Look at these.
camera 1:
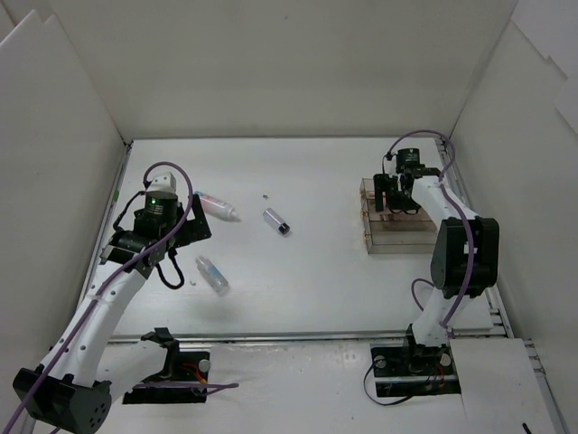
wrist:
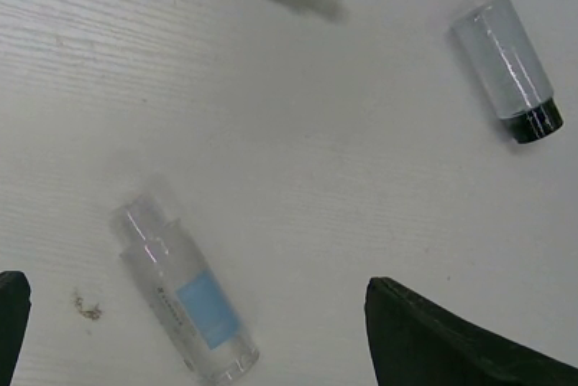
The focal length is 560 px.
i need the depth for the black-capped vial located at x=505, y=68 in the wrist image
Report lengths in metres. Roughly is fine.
0.34
